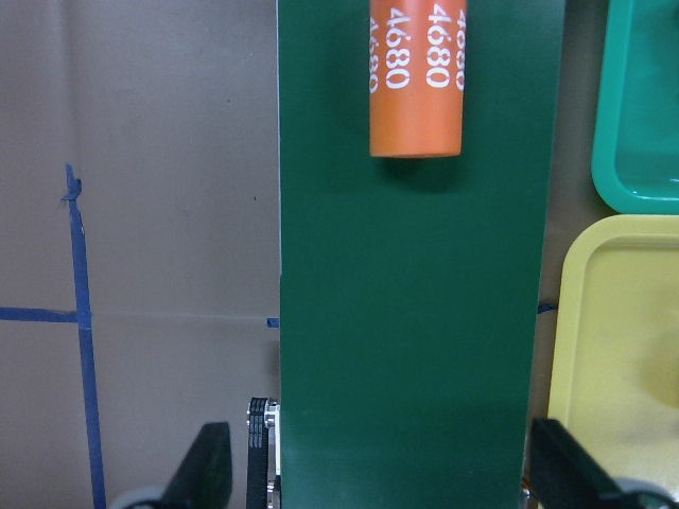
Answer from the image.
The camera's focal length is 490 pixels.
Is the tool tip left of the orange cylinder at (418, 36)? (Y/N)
Y
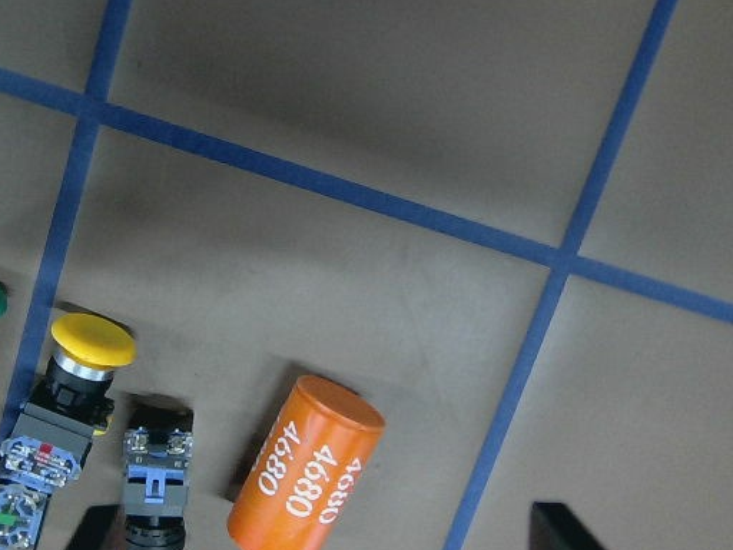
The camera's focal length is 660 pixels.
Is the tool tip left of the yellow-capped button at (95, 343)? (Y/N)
N
